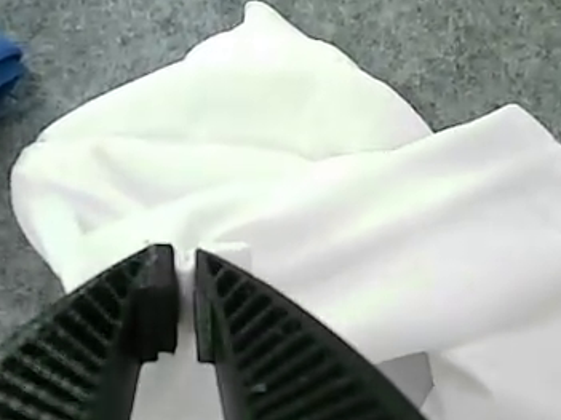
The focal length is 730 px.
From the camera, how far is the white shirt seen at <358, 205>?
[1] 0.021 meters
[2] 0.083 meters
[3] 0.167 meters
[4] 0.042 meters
3
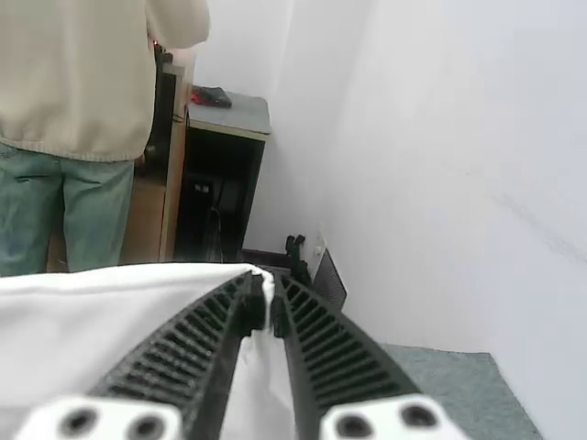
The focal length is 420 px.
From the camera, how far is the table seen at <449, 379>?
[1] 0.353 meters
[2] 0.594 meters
2
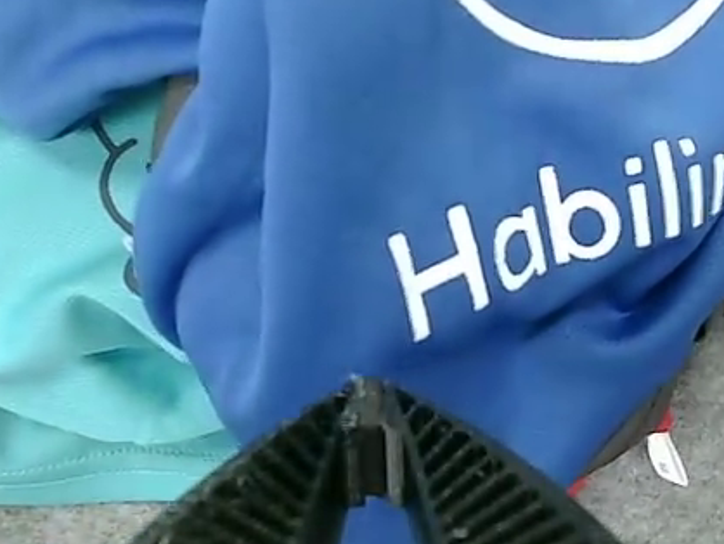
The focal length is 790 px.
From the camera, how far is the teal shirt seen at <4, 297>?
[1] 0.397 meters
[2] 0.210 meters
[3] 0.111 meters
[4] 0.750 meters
2
